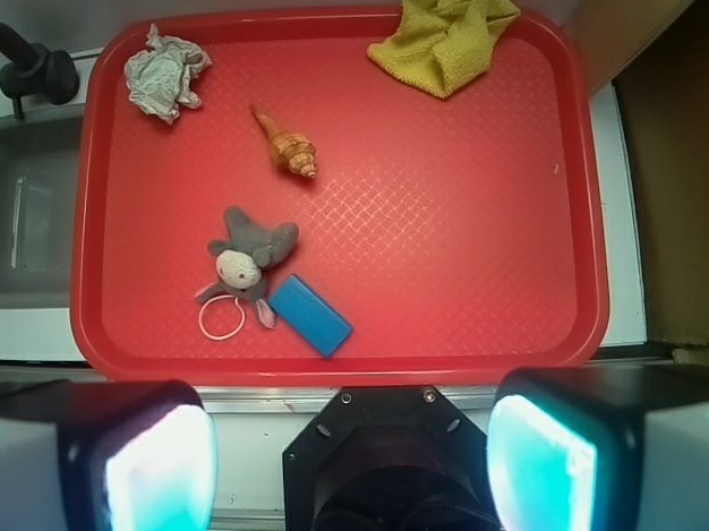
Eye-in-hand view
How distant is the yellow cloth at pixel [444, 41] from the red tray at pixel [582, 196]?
Straight line: 16.2 cm.
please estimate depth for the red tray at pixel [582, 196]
That's 29.2 cm.
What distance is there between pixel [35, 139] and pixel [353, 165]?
approx 31.3 cm
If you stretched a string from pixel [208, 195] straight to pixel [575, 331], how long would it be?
Straight line: 31.4 cm.
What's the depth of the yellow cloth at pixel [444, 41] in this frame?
The yellow cloth at pixel [444, 41] sits about 28.7 cm away.
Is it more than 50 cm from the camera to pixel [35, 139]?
No.
